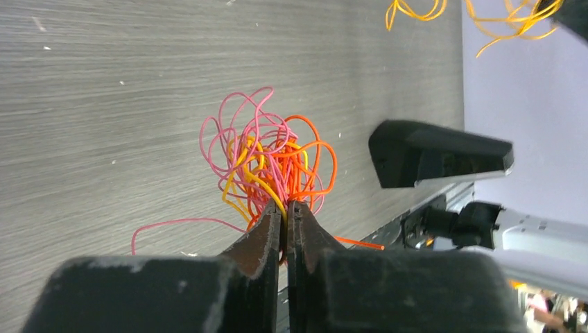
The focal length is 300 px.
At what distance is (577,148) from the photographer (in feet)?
2.27

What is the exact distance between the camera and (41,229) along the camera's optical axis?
0.24m

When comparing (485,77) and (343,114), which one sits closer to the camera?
(343,114)

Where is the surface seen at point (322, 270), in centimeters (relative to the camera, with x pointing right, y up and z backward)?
(0.3, -1.2, -3.5)

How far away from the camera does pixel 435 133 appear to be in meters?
0.47

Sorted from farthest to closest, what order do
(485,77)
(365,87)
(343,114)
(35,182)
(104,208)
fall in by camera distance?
(485,77) > (365,87) > (343,114) > (104,208) > (35,182)

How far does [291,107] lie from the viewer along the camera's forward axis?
40.7 centimetres

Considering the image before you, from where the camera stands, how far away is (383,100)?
0.55 meters

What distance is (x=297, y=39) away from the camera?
40.7 centimetres

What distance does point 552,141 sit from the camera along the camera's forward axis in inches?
28.41

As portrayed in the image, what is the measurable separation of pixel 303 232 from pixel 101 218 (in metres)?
0.25

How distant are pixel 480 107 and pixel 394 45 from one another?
41.4 cm

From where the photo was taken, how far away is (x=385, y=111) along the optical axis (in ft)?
1.82

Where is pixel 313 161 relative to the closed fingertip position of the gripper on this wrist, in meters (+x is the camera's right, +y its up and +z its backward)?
(0.031, 0.026, -0.292)

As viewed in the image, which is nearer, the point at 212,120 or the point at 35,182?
the point at 35,182

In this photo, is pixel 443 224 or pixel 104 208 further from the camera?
pixel 443 224

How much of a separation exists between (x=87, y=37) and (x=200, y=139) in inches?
5.18

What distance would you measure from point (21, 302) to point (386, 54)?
0.59 metres

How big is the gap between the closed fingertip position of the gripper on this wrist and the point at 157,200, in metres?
0.20

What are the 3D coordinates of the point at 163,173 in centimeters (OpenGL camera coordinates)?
(-13.2, -0.7, -30.3)

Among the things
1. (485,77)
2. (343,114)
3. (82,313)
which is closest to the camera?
(82,313)

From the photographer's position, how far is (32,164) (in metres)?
0.24

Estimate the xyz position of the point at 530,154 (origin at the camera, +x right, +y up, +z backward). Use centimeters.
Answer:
(60.7, 3.3, -76.0)

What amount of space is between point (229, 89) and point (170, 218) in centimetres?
15.6

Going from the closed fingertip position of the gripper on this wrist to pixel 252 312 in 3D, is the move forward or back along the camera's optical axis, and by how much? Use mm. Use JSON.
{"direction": "back", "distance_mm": 103}

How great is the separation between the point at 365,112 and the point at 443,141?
0.13 metres

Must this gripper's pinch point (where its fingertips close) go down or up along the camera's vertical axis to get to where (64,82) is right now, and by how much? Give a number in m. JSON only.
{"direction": "up", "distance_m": 0.089}
